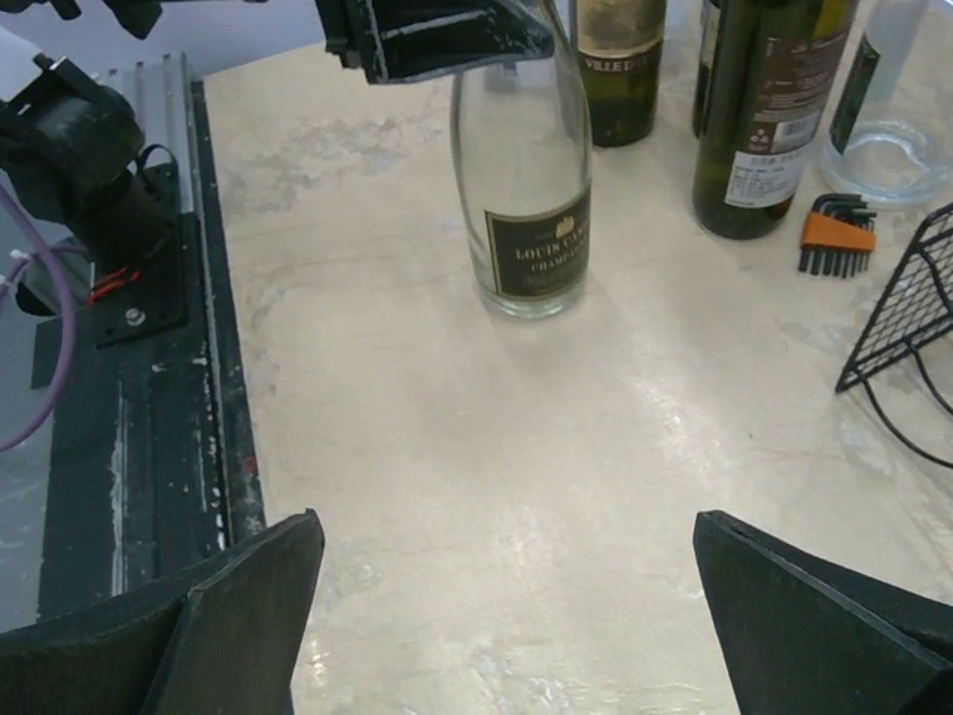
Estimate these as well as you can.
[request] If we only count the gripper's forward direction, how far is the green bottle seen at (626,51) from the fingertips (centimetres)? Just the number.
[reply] 43.1
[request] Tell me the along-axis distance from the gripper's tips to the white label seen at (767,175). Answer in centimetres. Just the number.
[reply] 32.0
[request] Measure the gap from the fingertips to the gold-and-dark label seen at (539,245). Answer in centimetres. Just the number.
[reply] 27.4
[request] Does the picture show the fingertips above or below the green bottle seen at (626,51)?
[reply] below
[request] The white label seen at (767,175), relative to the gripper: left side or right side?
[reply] right
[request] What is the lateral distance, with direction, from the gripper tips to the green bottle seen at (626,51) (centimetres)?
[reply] 8.9 right
